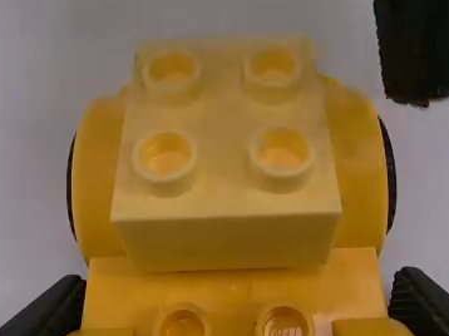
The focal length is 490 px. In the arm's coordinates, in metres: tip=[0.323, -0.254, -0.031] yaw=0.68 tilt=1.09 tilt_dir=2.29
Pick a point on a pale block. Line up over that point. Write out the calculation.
Pale block: at (227, 238)
Where the gripper would land: (240, 301)
Offset right in the image ≈ 0.001 m
Offset up in the image ≈ 0.000 m
Image right, in the arm's axes = (cos(yaw), sin(yaw)) = (cos(0.68), sin(0.68)) = (0.778, 0.629)
Image up, in the arm's axes = (-sin(yaw), cos(yaw)) = (-0.629, 0.778)
Move = offset right * image right + offset up * image up = 0.001 * (0.778, 0.629) + 0.000 * (-0.629, 0.778) = (0.001, 0.001) m
Goal = tip + move = (0.323, -0.254) + (0.001, 0.001) = (0.324, -0.253) m
Distance to move = sqrt(0.001^2 + 0.001^2) = 0.001 m
Lined up before moving (within 0.02 m)? 0.001 < 0.02, so yes
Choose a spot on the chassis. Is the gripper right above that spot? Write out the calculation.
Chassis: at (227, 290)
Where the gripper would land: (240, 301)
Offset right in the image ≈ 0.000 m
Offset up in the image ≈ -0.004 m
Image right, in the arm's axes = (cos(yaw), sin(yaw)) = (cos(0.68), sin(0.68)) = (0.778, 0.629)
Image up, in the arm's axes = (-sin(yaw), cos(yaw)) = (-0.629, 0.778)
Move = offset right * image right + offset up * image up = 0.000 * (0.778, 0.629) + (-0.004) * (-0.629, 0.778) = (0.003, -0.003) m
Goal = tip + move = (0.323, -0.254) + (0.003, -0.003) = (0.326, -0.257) m
Distance to move = sqrt(0.003^2 + (-0.003)^2) = 0.004 m
Lined up (within 0.02 m)? 0.004 < 0.02, so yes
